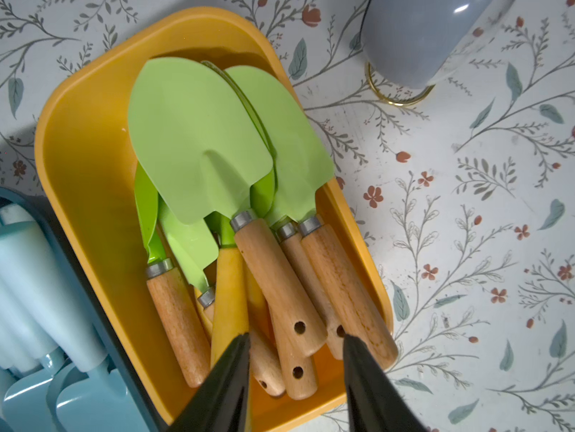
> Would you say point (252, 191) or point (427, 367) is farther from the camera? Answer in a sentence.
Comparing how far point (252, 191) and point (427, 367) are from the camera, the farther is point (427, 367).
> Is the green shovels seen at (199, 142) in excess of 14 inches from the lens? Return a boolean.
False
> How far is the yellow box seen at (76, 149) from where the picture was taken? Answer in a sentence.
The distance between the lens and the yellow box seen at (76, 149) is 6.8 inches.
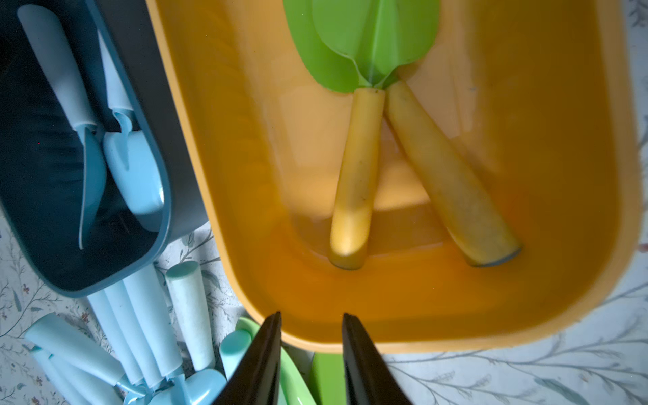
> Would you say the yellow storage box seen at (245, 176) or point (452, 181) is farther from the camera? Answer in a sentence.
Comparing how far the yellow storage box seen at (245, 176) and point (452, 181) are from the camera, the farther is the yellow storage box seen at (245, 176).
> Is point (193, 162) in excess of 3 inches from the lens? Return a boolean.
True
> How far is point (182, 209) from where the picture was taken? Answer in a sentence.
The distance between the lens and point (182, 209) is 5.3 inches.
